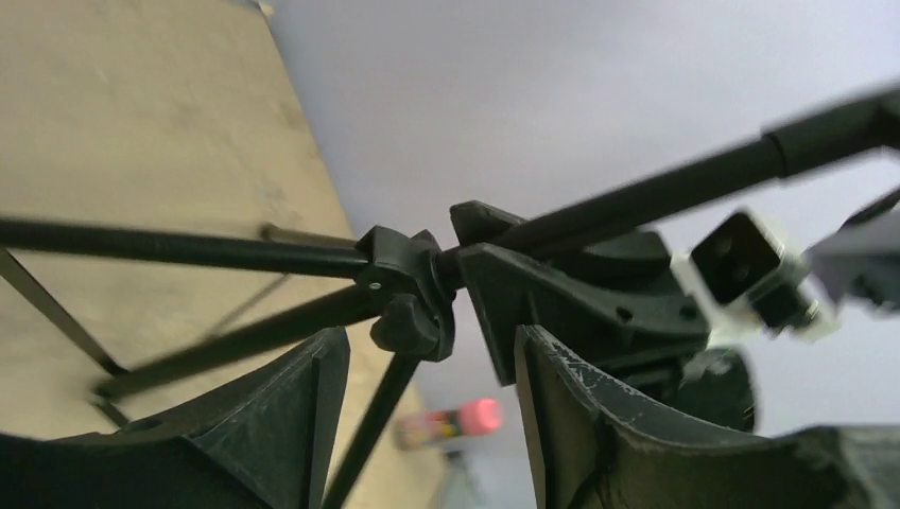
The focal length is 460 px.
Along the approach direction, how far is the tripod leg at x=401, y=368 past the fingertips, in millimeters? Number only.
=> 20
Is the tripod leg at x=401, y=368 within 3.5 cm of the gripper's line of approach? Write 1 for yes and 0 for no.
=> 0
